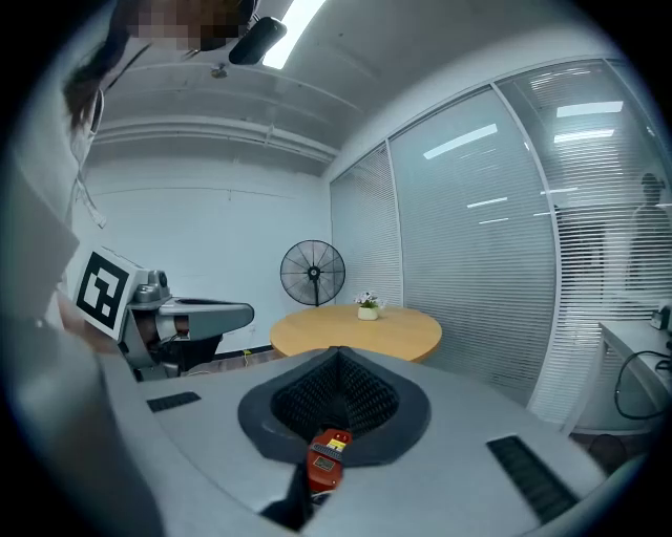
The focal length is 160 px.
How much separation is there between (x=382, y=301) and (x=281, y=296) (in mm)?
1512

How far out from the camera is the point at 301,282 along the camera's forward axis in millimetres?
1877

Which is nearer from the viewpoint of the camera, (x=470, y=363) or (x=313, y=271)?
(x=470, y=363)

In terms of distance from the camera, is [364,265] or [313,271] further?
[313,271]

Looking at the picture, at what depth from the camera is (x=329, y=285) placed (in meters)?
2.021

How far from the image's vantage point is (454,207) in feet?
3.059

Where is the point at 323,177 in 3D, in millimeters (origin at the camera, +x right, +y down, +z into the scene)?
(-245, -1497, 2361)

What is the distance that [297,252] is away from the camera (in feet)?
6.043

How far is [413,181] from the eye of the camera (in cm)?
117.6

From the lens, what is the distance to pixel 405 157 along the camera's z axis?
1206 millimetres

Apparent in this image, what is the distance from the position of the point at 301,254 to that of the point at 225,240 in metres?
0.974

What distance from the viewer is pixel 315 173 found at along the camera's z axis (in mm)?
2345

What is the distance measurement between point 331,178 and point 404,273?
1.795 metres

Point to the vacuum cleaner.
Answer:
(328, 462)

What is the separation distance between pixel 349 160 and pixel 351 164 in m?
0.123

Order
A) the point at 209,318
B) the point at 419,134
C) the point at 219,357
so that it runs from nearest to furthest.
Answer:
the point at 209,318 → the point at 419,134 → the point at 219,357

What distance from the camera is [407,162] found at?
1.194m

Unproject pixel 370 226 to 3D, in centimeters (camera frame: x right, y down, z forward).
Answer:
(33.2, -46.2, 163.2)
